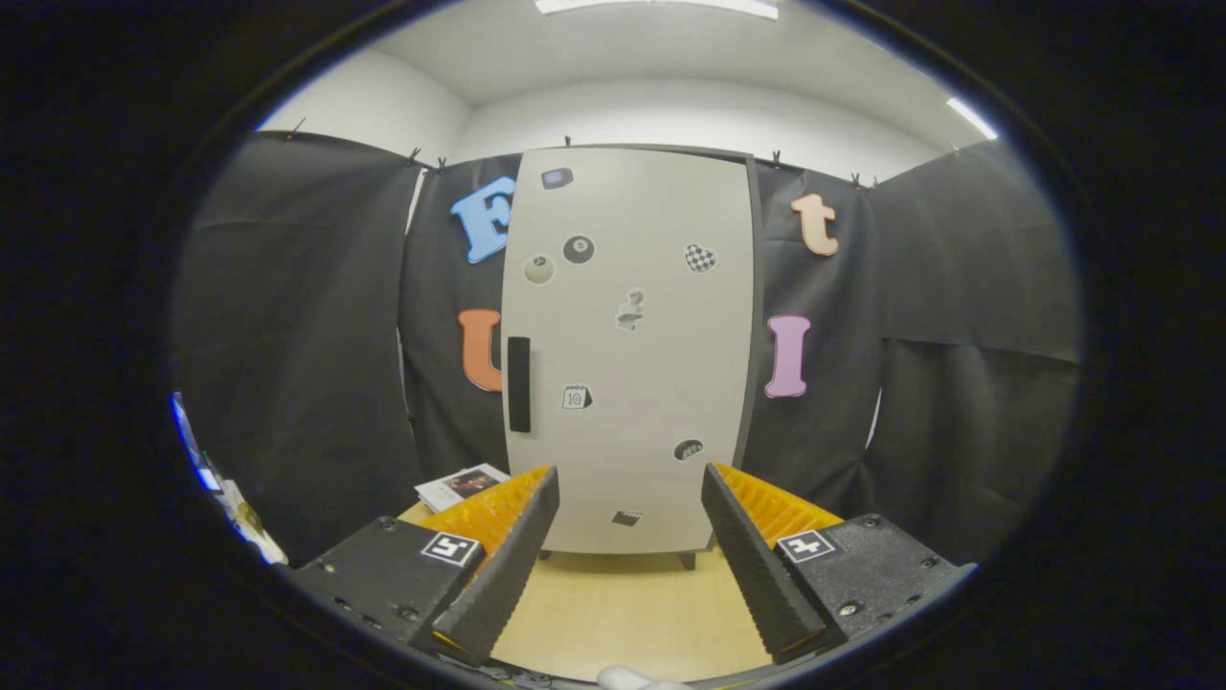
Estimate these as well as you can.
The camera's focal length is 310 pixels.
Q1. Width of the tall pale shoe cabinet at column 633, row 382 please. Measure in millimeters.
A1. Around 372 mm

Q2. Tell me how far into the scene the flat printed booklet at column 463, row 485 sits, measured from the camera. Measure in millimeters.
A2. Around 706 mm

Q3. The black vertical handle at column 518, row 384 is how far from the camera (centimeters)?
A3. Around 44.6 cm

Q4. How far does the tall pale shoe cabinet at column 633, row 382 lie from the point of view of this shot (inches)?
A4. Around 17.9 in

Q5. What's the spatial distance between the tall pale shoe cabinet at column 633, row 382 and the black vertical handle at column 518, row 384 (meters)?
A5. Around 0.170 m

